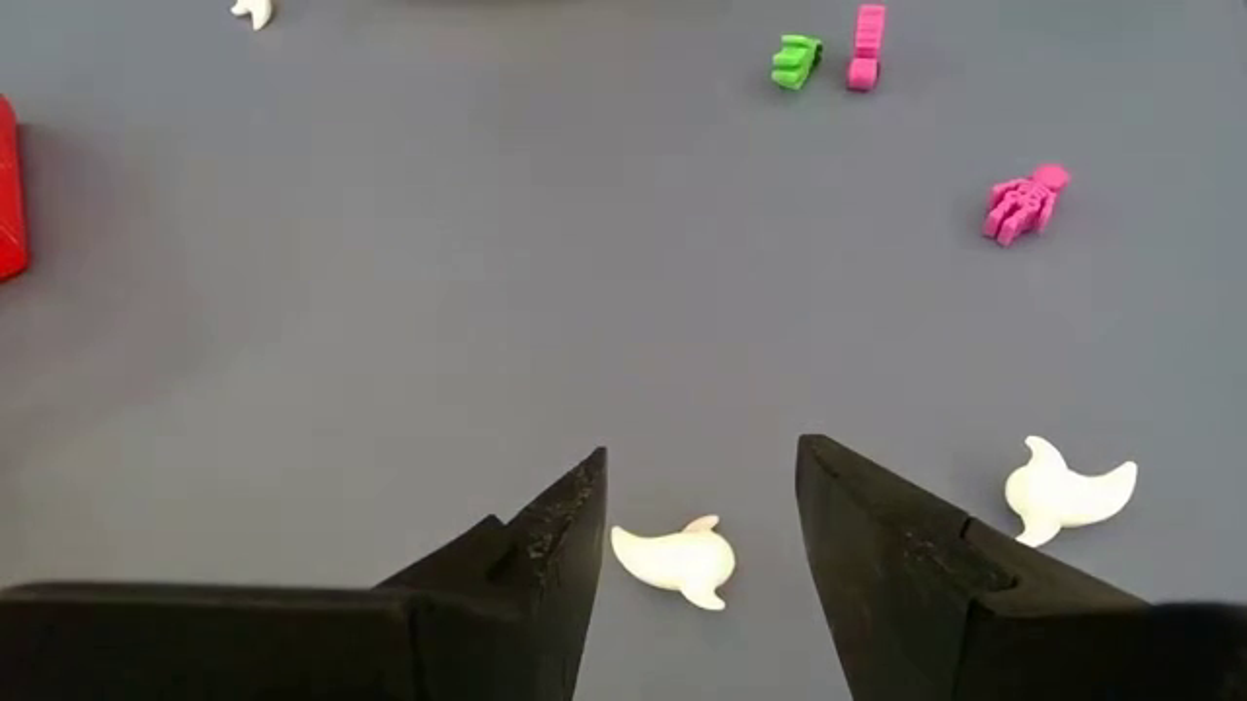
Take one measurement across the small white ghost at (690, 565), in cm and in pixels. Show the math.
True size ≈ 2.5 cm
Edge pixels: (630, 573), (734, 560)
Apparent size = √((734 - 630)² + (573 - 560)²) = 105 px
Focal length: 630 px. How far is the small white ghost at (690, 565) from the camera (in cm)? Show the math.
Depth = focal length · true size / apparent size = 630 · 2.5 / 105 = 15.0 cm
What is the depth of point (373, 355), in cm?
20.3
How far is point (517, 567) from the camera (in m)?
0.06
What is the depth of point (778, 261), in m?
0.21
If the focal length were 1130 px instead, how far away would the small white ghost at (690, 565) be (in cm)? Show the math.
Depth = focal length · true size / apparent size = 1130 · 2.5 / 105 = 26.9 cm
